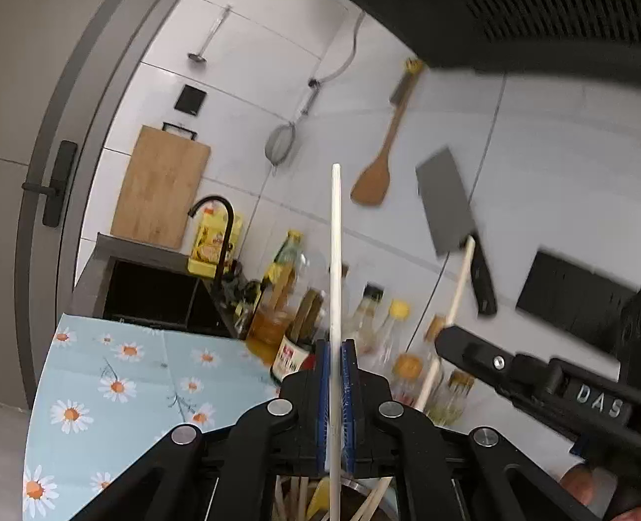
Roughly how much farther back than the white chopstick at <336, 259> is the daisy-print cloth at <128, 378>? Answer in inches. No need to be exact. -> Close to 10 inches.
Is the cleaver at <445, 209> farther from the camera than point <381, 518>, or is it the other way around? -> The cleaver at <445, 209>, I'd say.
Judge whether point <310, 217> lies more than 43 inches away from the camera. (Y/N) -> N
